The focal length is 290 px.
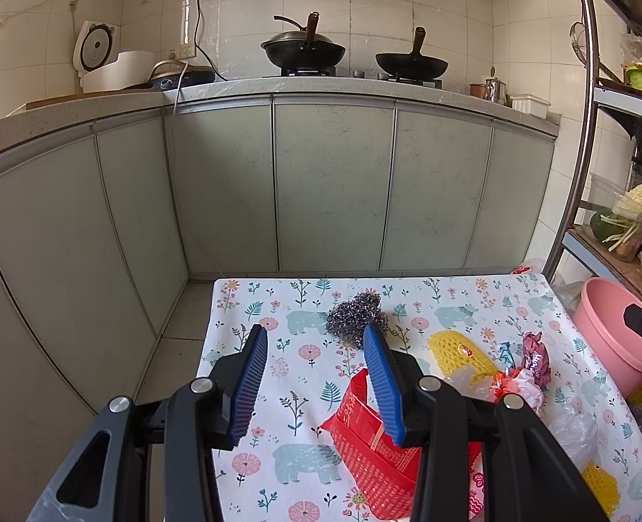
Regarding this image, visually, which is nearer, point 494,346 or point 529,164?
point 494,346

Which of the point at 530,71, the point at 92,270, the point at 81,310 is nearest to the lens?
the point at 81,310

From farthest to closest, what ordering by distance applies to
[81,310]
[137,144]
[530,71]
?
[530,71] > [137,144] > [81,310]

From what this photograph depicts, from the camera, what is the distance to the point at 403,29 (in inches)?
42.27

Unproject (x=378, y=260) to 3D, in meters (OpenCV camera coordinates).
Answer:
(0.228, -0.001, 1.133)

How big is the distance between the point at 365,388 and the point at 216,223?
3.057 feet

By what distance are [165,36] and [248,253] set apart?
4.152ft

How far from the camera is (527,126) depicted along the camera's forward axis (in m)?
0.832

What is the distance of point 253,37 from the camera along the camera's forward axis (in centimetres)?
107.6

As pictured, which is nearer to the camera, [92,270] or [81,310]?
[81,310]

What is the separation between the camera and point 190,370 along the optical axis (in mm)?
793

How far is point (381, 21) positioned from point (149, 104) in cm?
117.6

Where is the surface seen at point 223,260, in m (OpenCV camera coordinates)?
(-0.383, -0.001, 1.084)

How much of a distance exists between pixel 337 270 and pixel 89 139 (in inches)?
37.96

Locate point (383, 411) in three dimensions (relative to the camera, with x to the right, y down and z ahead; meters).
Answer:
(0.020, 0.047, 0.080)

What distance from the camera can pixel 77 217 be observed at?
0.434 meters

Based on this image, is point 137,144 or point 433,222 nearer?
point 137,144

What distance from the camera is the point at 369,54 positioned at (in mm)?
1156

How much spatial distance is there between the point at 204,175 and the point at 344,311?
2.659ft

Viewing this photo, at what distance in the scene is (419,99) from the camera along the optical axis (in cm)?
79.2

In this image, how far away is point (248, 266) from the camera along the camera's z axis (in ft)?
3.624

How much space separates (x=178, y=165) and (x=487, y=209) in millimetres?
1192

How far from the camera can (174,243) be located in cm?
96.2
